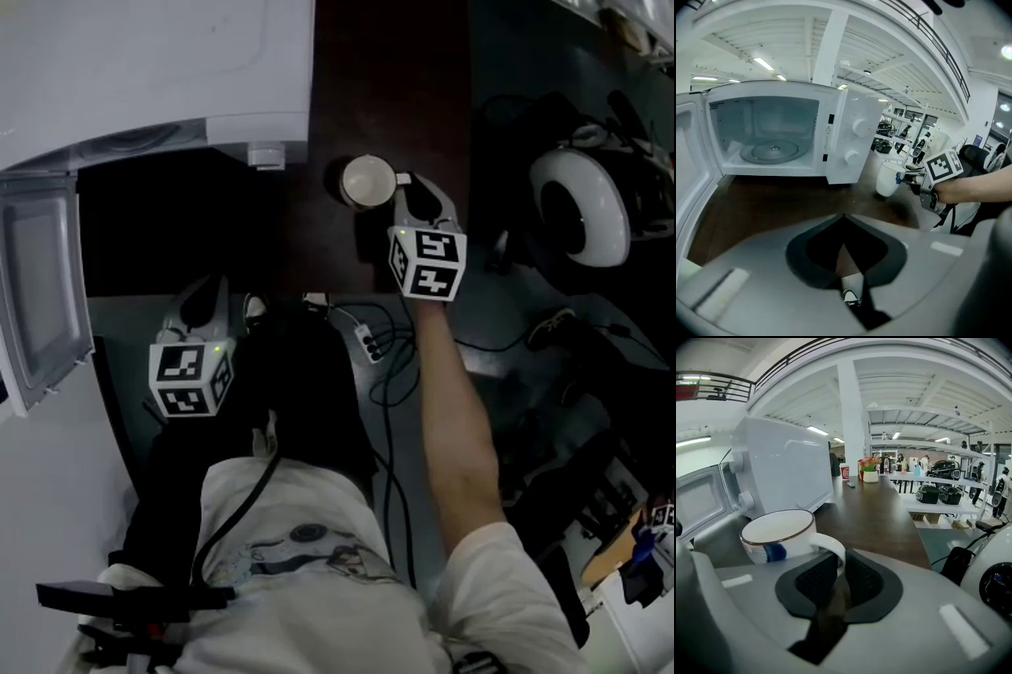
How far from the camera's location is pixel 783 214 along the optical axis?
17.8 centimetres

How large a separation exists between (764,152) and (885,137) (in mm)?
1726

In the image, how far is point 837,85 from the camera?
409.3cm

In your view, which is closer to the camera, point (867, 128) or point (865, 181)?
point (867, 128)

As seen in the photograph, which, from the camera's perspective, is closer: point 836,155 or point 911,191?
point 836,155

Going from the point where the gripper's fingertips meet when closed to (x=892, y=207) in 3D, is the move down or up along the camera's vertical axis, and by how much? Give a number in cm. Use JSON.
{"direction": "down", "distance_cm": 6.3}

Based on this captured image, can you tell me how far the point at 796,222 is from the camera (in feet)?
0.569

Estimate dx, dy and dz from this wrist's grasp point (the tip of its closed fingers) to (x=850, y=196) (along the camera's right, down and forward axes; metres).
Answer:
(0.010, 0.028, 0.161)

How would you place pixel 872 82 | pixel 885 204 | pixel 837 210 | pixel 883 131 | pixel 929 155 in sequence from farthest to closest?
pixel 929 155 → pixel 883 131 → pixel 872 82 → pixel 885 204 → pixel 837 210

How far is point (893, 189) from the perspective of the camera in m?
0.279

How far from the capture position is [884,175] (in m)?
0.280

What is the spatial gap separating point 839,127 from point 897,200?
0.934ft

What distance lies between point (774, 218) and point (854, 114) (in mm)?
266

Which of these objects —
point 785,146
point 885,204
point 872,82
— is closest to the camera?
point 885,204

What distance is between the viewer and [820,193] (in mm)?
257

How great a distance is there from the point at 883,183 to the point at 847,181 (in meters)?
0.108

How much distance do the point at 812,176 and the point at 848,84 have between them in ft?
17.145

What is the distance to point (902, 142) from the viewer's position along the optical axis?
6.103ft

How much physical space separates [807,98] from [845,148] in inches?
5.37

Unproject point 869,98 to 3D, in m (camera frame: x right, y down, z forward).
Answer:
(0.051, -0.142, 0.174)

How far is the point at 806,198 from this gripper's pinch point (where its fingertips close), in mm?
159

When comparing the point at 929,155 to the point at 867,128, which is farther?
the point at 929,155

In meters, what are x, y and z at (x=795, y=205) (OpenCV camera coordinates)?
(-0.112, 0.086, 0.205)

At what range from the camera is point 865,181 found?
0.352 meters

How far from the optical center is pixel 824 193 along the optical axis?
260mm

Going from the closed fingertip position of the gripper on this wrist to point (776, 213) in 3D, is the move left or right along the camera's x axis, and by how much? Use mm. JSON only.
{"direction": "left", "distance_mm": 149}

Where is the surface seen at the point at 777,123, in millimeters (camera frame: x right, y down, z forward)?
(-299, -200, 375)
